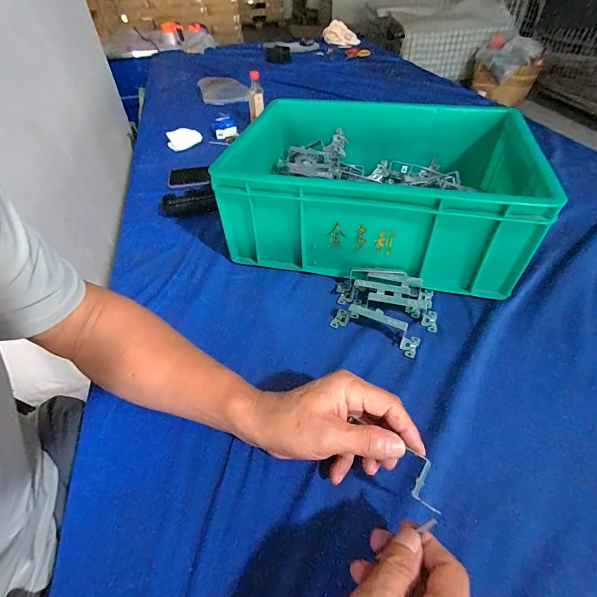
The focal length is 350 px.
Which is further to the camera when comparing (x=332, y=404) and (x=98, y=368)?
(x=98, y=368)

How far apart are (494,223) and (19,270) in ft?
1.49

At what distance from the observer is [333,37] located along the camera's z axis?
1.57 meters

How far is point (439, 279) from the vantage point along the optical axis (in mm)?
466

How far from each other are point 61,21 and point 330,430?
1.43m

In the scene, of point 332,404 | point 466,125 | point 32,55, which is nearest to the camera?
point 332,404

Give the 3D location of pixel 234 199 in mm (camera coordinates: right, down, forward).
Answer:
(-83, -127, 448)

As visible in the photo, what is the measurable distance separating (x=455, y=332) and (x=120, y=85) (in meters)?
1.73

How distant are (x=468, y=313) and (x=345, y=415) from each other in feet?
0.81

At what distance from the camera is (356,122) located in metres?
0.61

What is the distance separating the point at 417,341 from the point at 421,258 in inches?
4.56

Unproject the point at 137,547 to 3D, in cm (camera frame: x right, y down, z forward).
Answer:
(-14.1, 21.8, 30.6)

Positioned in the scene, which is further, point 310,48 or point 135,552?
point 310,48

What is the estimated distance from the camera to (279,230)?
482mm

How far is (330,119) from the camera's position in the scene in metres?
0.61

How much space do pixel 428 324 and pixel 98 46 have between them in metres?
1.57

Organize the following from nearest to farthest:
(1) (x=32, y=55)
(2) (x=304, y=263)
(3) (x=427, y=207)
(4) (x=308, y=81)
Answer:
(3) (x=427, y=207) → (2) (x=304, y=263) → (1) (x=32, y=55) → (4) (x=308, y=81)

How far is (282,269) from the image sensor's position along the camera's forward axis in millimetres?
509

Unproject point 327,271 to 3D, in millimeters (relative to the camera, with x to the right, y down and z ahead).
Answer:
(42, -39, 502)

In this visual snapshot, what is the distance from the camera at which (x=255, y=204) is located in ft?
1.48

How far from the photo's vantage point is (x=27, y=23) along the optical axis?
92.5cm

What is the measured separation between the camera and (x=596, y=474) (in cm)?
32.3

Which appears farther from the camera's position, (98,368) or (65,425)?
(65,425)
